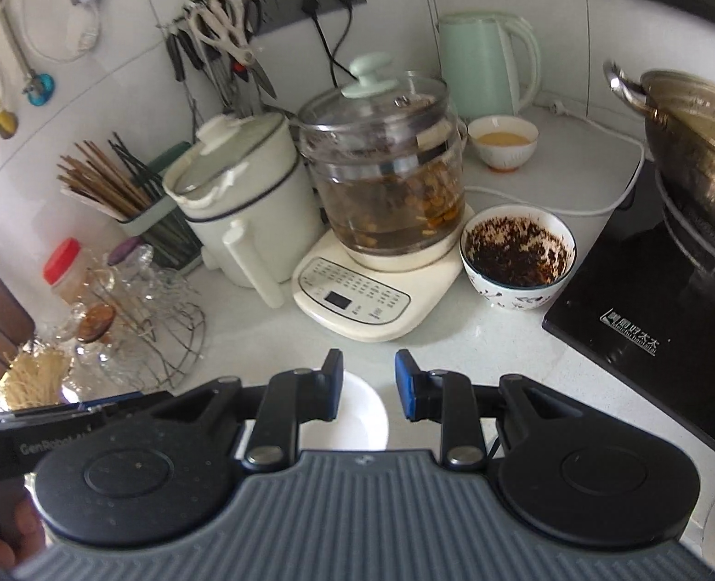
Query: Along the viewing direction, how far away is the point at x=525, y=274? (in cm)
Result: I'd say 34.3 centimetres.
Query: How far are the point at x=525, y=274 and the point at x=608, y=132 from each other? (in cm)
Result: Somewhere around 47.5 centimetres.
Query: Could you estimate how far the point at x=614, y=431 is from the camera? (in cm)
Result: 5.3 centimetres from the camera.
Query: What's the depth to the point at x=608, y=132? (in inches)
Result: I'd say 19.7 inches.
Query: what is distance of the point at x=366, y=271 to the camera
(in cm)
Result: I'd say 37.8 centimetres.
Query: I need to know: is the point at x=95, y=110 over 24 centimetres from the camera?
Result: Yes.
